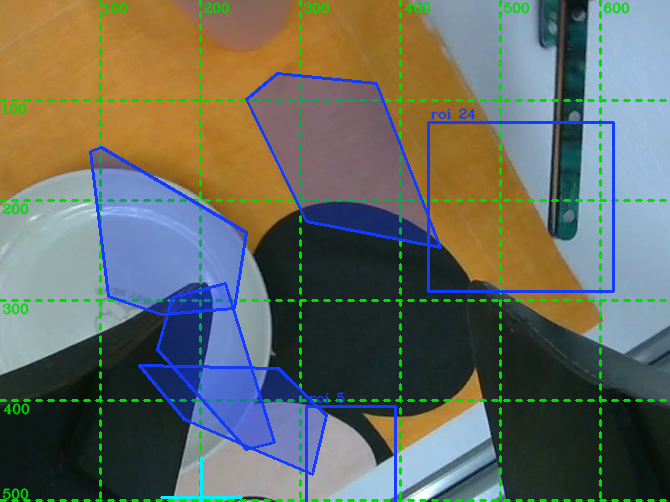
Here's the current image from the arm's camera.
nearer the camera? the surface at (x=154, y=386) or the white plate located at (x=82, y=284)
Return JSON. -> {"answer": "surface at (x=154, y=386)"}
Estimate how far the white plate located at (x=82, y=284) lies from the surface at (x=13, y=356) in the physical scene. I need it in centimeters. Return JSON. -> {"answer_cm": 6.3}
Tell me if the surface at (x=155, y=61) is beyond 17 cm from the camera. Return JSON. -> {"answer": true}
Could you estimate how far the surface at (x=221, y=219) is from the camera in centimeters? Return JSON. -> {"answer_cm": 31.0}
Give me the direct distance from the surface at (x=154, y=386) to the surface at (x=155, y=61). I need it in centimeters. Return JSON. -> {"answer_cm": 27.8}
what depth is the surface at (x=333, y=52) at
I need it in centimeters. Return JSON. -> {"answer_cm": 32.9}
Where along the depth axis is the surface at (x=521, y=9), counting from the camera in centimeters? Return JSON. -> {"answer_cm": 33.4}
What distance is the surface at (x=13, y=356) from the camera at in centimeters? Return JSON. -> {"answer_cm": 32.6}
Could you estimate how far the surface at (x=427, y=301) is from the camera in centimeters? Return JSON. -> {"answer_cm": 34.2}
